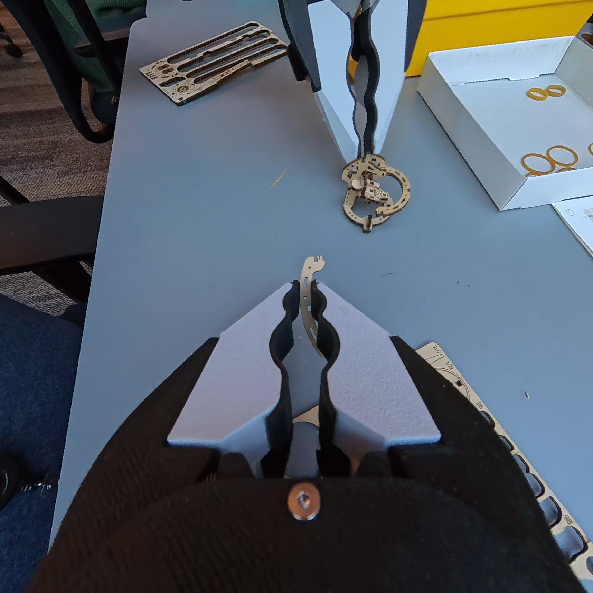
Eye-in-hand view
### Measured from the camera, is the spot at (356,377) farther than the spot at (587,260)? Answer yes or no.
No

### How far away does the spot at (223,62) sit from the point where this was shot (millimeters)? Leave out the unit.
350

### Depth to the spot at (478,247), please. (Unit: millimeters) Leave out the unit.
214

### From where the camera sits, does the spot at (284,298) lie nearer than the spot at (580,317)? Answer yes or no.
Yes

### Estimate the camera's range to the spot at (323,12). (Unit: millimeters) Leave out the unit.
173

